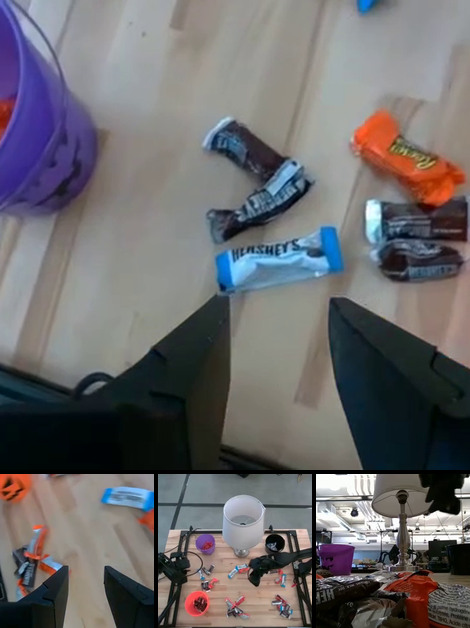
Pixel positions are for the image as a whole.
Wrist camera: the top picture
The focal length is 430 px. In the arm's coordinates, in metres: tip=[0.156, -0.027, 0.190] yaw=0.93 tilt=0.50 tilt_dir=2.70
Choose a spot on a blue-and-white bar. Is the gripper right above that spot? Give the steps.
Blue-and-white bar: at (276, 261)
Going straight down, the gripper lands at: (288, 305)
Offset right in the picture ~ -0.007 m
Offset up in the picture ~ 0.030 m
Picture right, in the arm's axes = (cos(yaw), sin(yaw)) = (cos(0.93), sin(0.93)) = (0.598, 0.802)
Picture up, in the arm's axes = (-sin(yaw), cos(yaw)) = (-0.802, 0.598)
Move = offset right * picture right + offset up * picture up = -0.007 * (0.598, 0.802) + 0.030 * (-0.802, 0.598) = (-0.028, 0.012) m
Target = tip + move = (0.156, -0.027) + (-0.028, 0.012) = (0.128, -0.015) m
Distance to move = sqrt((-0.028)**2 + 0.012**2) = 0.030 m
Lined up (within 0.02 m)? 0.030 >= 0.02, so no
